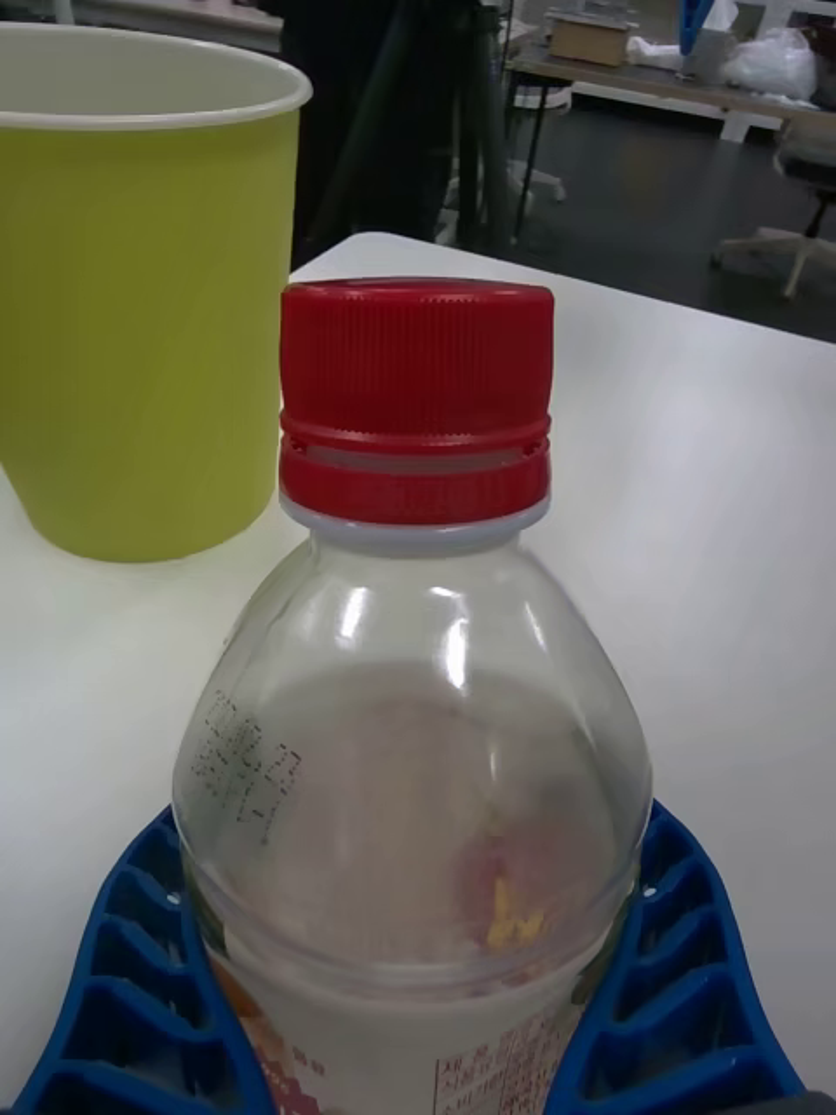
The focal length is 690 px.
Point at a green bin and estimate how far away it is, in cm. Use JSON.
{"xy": [141, 314], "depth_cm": 29.4}
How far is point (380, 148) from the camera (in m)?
1.22
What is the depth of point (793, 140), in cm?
267.6
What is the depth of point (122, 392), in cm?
31.8
